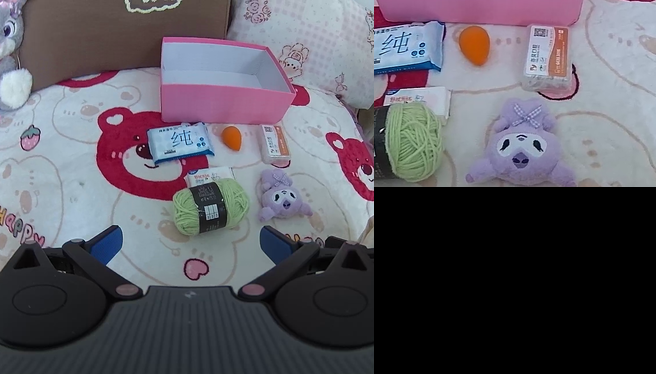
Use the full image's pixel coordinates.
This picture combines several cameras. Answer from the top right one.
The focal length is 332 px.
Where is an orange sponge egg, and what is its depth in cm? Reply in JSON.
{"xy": [474, 44], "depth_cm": 40.5}
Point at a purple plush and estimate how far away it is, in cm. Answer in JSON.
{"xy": [522, 145], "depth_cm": 32.7}
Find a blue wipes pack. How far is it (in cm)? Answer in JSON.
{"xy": [400, 50], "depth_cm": 40.5}
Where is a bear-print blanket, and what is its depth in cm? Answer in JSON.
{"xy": [610, 112], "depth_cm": 38.7}
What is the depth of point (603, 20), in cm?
46.1
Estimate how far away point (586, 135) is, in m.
0.372
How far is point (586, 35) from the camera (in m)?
0.445
